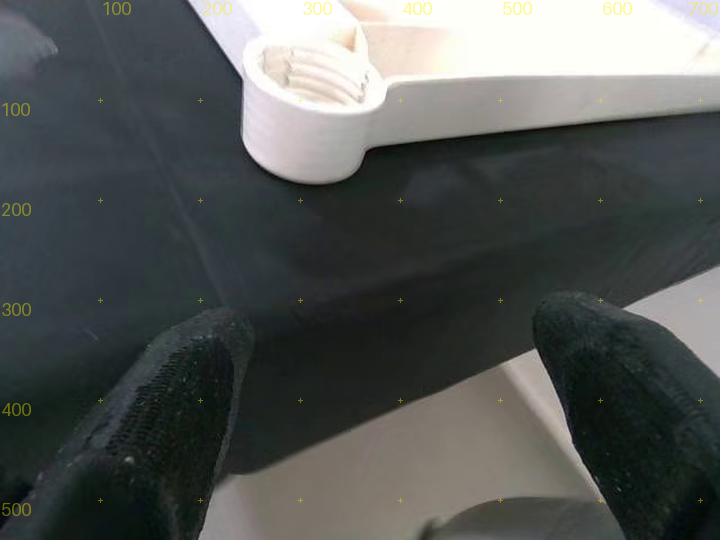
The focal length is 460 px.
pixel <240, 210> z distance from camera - 187 mm
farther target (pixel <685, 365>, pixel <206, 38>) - pixel <206, 38>
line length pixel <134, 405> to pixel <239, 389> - 29 mm
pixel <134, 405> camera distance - 64 mm
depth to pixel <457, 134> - 249 mm
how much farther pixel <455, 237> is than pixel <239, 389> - 120 mm
